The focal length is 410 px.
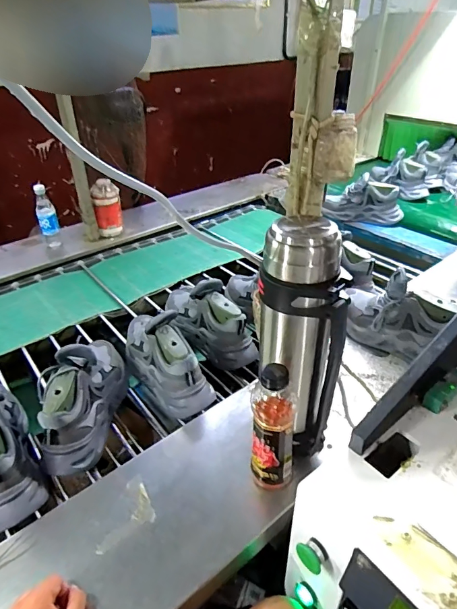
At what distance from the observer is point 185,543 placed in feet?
1.91

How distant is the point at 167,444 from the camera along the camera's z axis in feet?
2.37

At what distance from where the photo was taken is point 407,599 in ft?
1.33

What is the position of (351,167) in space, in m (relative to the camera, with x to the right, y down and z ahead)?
(0.175, -0.195, 0.576)

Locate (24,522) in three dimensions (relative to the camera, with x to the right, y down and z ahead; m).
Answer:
(-0.313, 0.335, 0.621)

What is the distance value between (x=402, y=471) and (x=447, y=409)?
0.476 ft

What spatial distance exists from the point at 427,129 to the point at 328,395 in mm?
1864

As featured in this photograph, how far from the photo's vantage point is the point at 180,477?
664 millimetres

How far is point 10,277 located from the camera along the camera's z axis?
1.20m

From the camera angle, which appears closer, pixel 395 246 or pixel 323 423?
pixel 323 423

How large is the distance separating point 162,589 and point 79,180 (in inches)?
44.97

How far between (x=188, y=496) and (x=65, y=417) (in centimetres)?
23.8

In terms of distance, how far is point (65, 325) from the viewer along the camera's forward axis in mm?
1047

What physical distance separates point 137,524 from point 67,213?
220.7 centimetres

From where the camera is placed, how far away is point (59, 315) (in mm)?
1072

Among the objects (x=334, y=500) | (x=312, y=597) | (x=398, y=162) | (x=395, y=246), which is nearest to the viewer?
(x=334, y=500)

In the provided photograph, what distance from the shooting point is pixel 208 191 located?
1740 mm

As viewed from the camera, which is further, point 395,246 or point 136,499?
point 395,246

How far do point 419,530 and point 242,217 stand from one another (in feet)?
4.43

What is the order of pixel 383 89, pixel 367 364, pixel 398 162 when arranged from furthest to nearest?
pixel 383 89 → pixel 398 162 → pixel 367 364

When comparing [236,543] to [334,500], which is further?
[236,543]

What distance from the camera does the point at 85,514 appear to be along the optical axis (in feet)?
2.02

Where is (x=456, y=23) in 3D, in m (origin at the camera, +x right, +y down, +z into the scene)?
(0.975, -1.203, 1.731)
